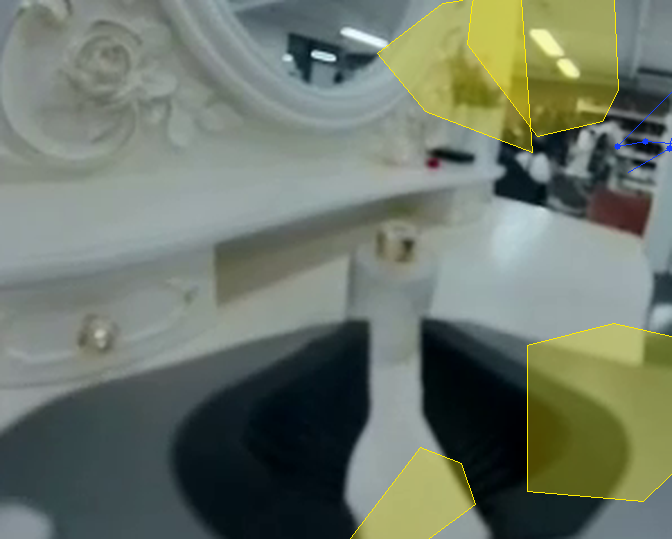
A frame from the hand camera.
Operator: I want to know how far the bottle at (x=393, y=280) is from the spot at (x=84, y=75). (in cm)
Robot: 27.3 cm
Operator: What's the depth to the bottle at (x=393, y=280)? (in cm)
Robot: 22.5 cm
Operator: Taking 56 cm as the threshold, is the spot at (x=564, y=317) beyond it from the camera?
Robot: no
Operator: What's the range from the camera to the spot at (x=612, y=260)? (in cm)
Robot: 44.0 cm
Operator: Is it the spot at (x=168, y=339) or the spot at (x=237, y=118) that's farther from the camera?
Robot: the spot at (x=237, y=118)
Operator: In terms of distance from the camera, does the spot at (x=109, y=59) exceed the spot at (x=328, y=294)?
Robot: no
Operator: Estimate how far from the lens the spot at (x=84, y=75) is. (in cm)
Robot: 20.5 cm
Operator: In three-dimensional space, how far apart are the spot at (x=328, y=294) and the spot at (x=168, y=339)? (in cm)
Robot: 15.0 cm
